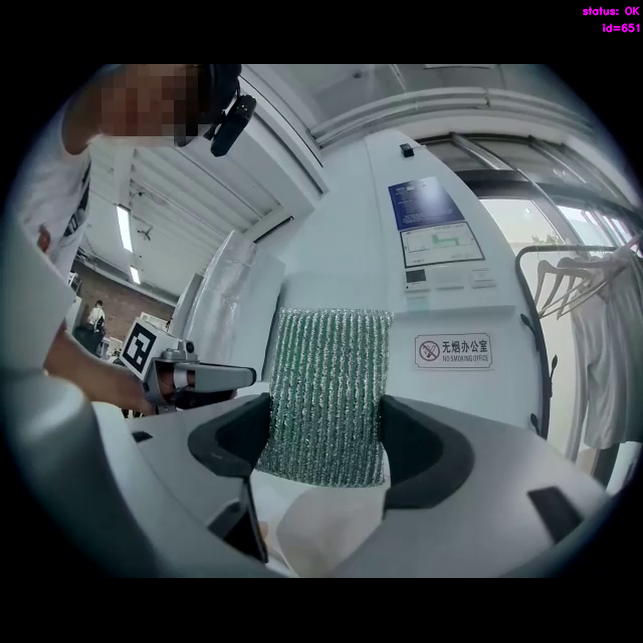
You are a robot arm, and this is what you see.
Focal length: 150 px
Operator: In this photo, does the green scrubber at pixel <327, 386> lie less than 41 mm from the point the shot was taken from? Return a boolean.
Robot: False
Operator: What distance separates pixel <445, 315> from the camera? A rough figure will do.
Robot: Roughly 414 mm from the viewpoint.
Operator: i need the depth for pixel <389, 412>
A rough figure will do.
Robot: Around 69 mm.
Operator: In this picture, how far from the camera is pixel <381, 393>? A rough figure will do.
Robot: Roughly 83 mm from the viewpoint.
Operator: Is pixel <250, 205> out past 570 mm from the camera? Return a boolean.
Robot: True
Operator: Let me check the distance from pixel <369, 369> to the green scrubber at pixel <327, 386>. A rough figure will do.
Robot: Estimated: 28 mm.
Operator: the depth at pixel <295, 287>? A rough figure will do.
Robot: Looks like 867 mm.
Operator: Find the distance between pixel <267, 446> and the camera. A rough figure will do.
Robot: It's 74 mm away.
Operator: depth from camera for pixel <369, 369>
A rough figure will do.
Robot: Its depth is about 89 mm.
